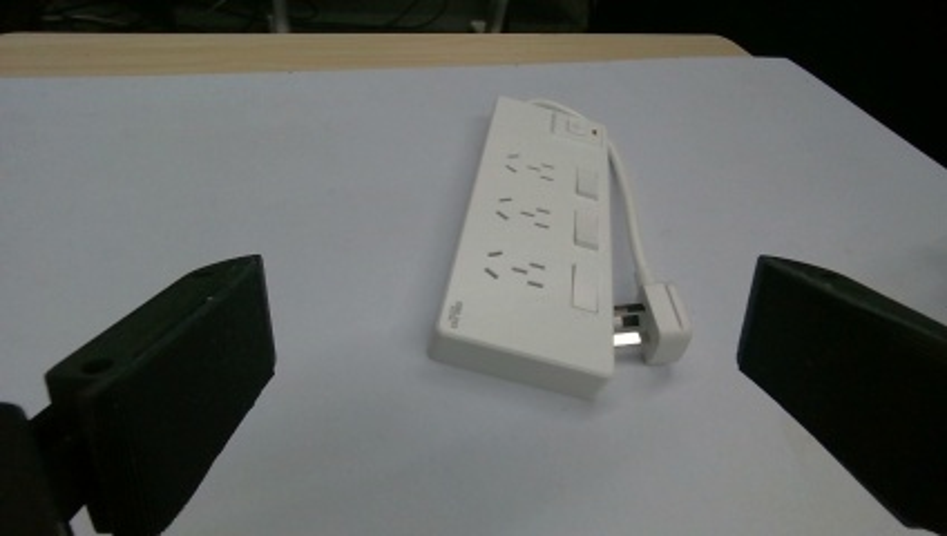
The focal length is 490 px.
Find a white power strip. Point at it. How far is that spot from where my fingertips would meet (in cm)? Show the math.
Where the fingertips would meet: at (517, 296), depth ≈ 11.2 cm
White power strip: at (523, 329), depth ≈ 22.9 cm
Ahead = object depth − fingertip depth = 22.9 − 11.2 = 11.7 cm
Right of the fingertips ≈ 1.4 cm
Down from the fingertips ≈ 2.3 cm
Straight-line distance = √(ahead² + right² + down²) = √(11.7² + 1.4² + 2.3²) = 12.0 cm
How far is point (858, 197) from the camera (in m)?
0.41
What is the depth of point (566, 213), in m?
0.29
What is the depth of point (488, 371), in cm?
23.5
